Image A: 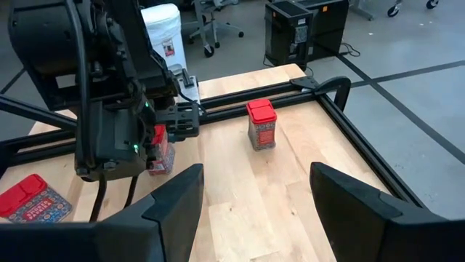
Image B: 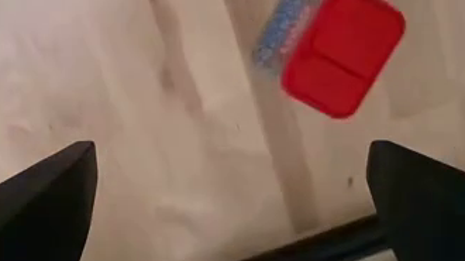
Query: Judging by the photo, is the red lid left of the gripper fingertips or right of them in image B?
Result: right
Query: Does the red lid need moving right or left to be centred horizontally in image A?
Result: right
